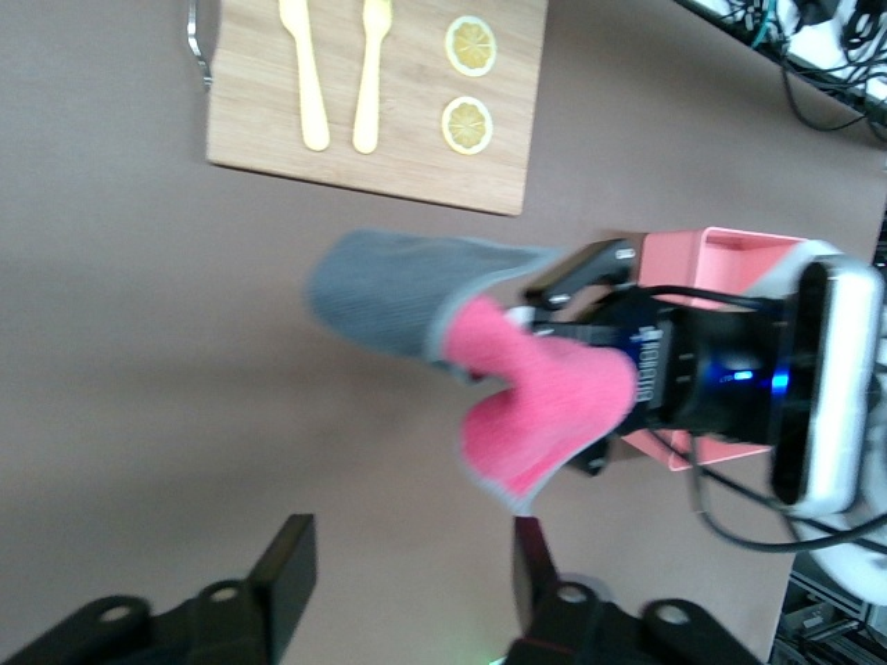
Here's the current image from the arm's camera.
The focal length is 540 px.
gripper approach distance the cloth at (x=542, y=406) (m): 0.058
the board at (x=404, y=140) up/down offset (gripper frame) (m): up 0.220
the cloth at (x=542, y=406) side relative to gripper (left/right): right
the board at (x=404, y=140) distance along gripper axis (m): 0.368
